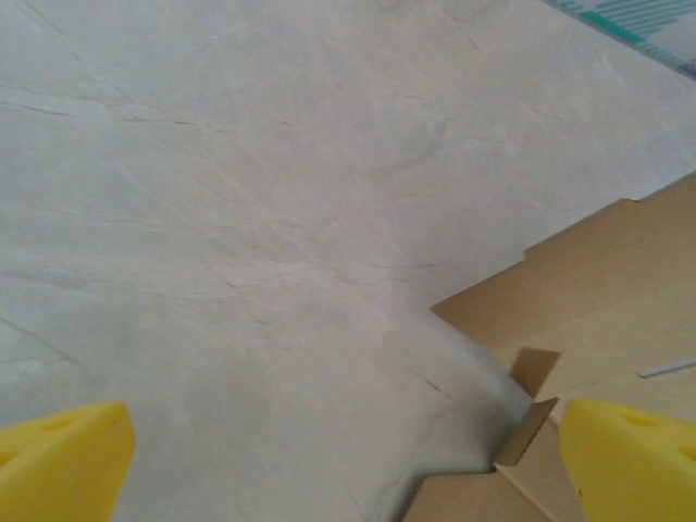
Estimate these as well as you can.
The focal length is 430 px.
Report the point-to-point distance between the spot at pixel (291, 147) and the paper box near (609, 271). (Unit: cm) No need to be exact.
Answer:
13
From where this photo was taken, how far away is the paper box near (609, 271) (cm)? No need to be exact.
Answer:
15
The spot at pixel (607, 351) is less than 12 centimeters from camera, true? (yes/no)
Answer:
no
Where along the depth axis is the spot at pixel (551, 278), counting from the camera (cm)? No need to be exact.
Answer:
16
How far from the spot at pixel (607, 351) is the spot at pixel (474, 132) (cm)? No need to be exact.
Answer:
14
what is distance of the spot at pixel (291, 147) to the camera
(Unit: cm) No need to be exact.
Answer:
19
Need the farther of the spot at pixel (271, 198) and the spot at pixel (474, 132) from the camera.
Answer:
spot at pixel (474, 132)
